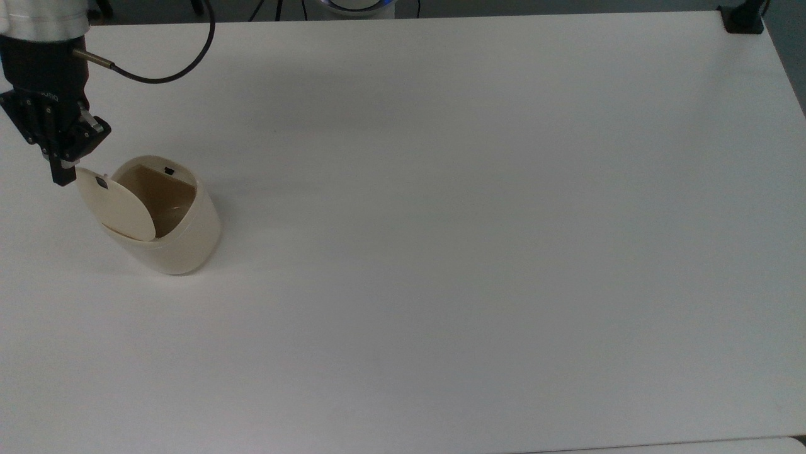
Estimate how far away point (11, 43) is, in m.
0.527
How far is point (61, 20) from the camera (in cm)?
51.6
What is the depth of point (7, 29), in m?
0.505
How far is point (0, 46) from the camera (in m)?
0.528
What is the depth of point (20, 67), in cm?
53.2
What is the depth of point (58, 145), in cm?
60.7
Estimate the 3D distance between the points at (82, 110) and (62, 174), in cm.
9.7
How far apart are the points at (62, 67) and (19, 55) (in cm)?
3.5
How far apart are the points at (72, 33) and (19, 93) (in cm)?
11.3
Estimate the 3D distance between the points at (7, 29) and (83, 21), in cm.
6.3
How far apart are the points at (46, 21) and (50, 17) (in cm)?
0.5
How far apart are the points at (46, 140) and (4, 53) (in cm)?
10.5
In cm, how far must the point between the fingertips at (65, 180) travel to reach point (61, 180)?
1.5
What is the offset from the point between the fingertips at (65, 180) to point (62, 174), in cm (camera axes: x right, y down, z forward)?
0.6, -0.5, -1.5
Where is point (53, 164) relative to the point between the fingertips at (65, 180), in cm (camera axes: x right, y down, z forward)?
0.1, -1.6, -2.5
